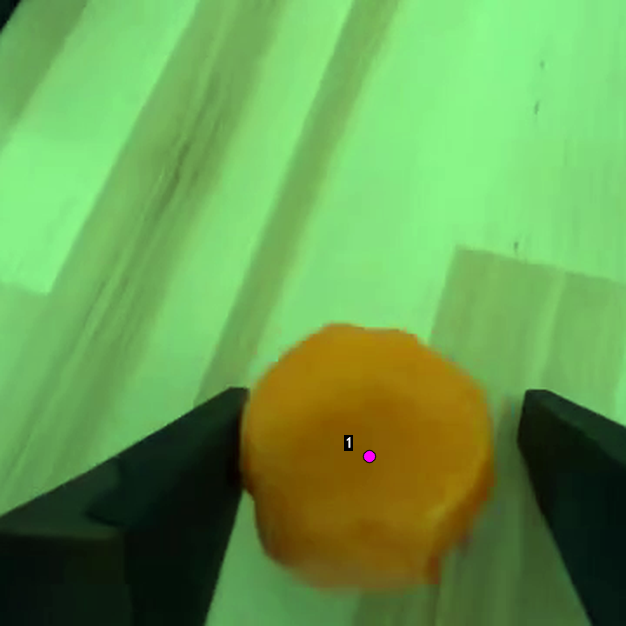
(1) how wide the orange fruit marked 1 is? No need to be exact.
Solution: 4 cm.
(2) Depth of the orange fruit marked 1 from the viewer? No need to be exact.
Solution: 8 cm.
